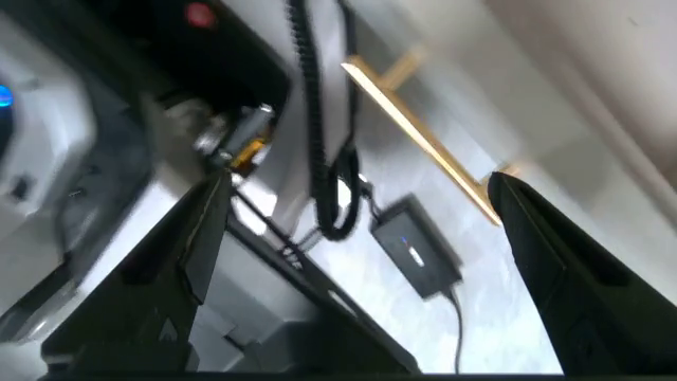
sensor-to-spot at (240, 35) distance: 41 cm
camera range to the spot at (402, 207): 72 cm
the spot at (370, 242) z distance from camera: 78 cm
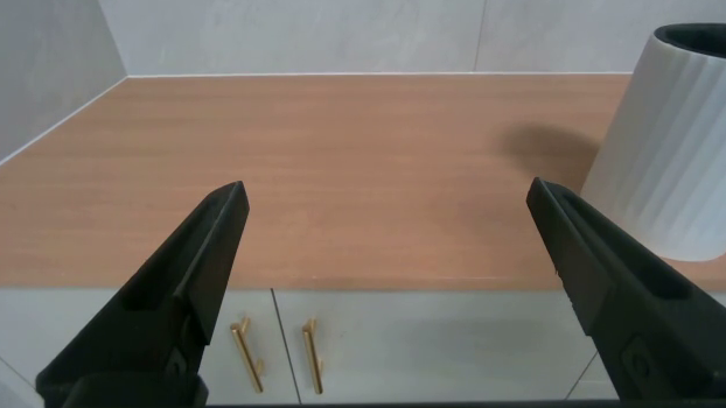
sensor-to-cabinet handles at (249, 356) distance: 45 cm
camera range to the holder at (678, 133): 34 cm
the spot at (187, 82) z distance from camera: 82 cm
